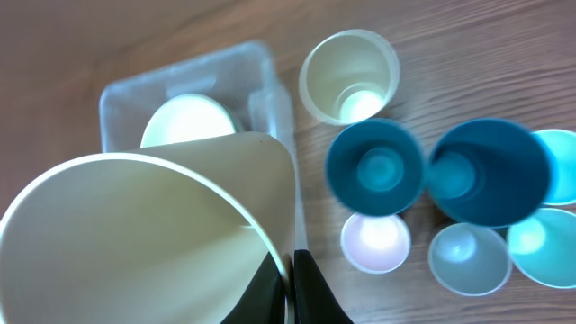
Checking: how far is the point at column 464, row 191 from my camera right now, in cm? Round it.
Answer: About 38 cm
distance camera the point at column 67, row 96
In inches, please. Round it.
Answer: About 26 in
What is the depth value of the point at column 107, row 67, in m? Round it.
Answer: About 0.62 m
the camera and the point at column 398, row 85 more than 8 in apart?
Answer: Yes
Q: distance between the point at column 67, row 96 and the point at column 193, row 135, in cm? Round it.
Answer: About 44 cm
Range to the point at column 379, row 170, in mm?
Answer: About 418 mm
